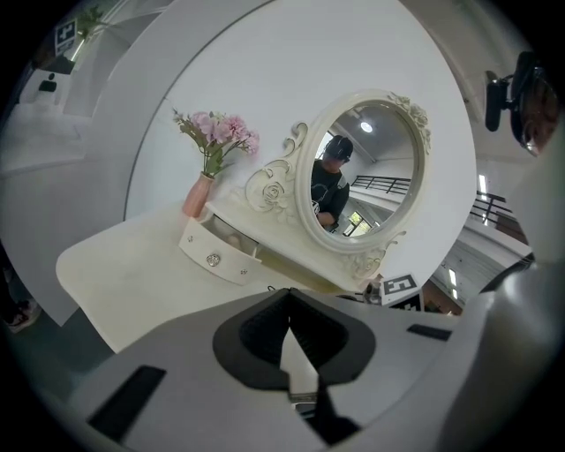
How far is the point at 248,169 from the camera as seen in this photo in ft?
1.347

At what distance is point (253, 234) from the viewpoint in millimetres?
322

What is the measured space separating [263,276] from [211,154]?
34.6cm

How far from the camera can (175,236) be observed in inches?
10.26

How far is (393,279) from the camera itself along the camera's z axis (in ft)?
0.623

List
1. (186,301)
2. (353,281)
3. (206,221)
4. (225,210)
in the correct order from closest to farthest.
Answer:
1. (186,301)
2. (206,221)
3. (225,210)
4. (353,281)

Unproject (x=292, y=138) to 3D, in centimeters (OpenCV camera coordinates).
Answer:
(2.5, -25.9, 35.1)

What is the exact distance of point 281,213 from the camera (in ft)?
1.442

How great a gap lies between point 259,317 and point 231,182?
444 millimetres

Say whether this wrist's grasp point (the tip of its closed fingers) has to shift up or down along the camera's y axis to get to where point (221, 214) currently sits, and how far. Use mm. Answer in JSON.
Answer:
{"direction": "up", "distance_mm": 82}

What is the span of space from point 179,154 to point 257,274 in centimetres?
50.4

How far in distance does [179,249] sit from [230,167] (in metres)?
0.303

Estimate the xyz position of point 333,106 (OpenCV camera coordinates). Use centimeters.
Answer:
(15.3, -37.2, 31.7)

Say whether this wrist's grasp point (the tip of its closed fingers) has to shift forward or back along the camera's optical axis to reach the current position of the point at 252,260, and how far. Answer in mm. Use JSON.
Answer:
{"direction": "forward", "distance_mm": 159}

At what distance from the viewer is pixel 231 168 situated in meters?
0.412

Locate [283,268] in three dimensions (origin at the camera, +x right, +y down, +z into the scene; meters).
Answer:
(-0.001, 0.153, 0.463)

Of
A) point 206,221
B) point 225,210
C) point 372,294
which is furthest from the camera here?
point 225,210

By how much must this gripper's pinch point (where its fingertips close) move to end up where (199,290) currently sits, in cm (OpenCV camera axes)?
(-16.4, 6.4, 9.7)

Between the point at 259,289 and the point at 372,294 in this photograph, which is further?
the point at 259,289

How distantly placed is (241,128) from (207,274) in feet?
1.066

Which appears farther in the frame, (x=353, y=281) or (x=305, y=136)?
(x=353, y=281)

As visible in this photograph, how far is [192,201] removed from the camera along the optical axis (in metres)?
0.332

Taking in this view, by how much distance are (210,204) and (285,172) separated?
0.235m

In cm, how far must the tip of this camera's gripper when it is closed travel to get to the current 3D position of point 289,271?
37.9

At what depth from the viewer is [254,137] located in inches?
11.19

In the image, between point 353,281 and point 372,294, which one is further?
point 353,281

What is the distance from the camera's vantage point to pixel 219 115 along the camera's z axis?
0.750ft
